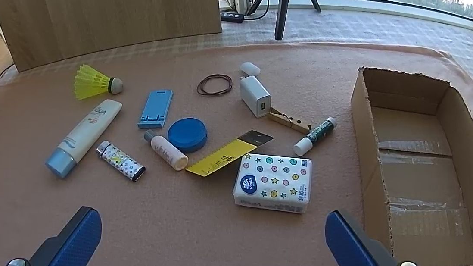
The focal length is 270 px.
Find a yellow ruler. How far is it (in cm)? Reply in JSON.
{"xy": [245, 143], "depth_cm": 30.9}
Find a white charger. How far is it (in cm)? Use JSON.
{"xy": [254, 95], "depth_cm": 33.4}
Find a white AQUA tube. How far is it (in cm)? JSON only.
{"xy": [73, 147], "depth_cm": 32.4}
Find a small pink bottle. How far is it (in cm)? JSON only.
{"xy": [161, 145], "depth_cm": 31.8}
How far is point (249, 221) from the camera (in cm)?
26.1
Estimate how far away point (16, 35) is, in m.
0.51
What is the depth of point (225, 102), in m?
0.38
